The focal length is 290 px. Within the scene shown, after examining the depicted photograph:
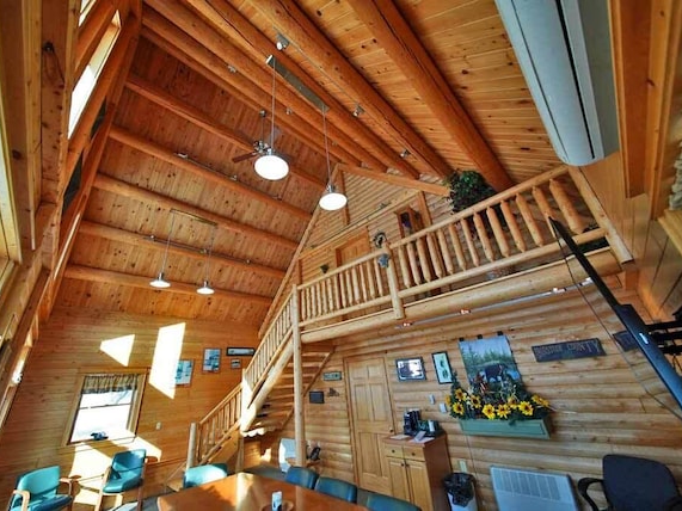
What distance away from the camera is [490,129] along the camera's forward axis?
340 centimetres

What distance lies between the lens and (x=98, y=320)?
6536 millimetres

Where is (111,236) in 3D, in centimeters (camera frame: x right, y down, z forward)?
(-492, -40, 596)

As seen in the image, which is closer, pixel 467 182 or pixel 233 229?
pixel 467 182

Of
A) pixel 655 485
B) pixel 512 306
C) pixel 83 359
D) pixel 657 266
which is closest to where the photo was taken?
pixel 657 266

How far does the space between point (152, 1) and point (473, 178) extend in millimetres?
4534

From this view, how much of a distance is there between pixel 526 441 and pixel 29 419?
27.8 feet

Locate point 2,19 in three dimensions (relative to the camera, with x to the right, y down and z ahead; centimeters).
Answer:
(-120, -84, 97)

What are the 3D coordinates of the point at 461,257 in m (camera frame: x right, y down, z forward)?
(1.35, 0.02, 3.33)

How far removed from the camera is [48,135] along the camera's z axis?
63.8 inches

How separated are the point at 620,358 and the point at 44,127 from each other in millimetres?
5577

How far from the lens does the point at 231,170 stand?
6.63 metres

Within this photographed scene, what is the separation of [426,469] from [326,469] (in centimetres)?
286

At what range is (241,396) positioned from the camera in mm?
6332

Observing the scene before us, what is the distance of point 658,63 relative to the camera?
730 mm

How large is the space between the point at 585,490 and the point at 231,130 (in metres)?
7.35

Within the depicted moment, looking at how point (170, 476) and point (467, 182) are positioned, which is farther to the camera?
point (170, 476)

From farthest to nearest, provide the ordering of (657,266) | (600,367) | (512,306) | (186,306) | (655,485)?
(186,306) → (512,306) → (600,367) → (655,485) → (657,266)

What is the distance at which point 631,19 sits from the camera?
2.34 feet

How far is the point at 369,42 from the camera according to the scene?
2.98 m

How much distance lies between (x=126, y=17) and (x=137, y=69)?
1566mm

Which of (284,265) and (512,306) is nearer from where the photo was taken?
(512,306)

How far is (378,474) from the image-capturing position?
510 centimetres
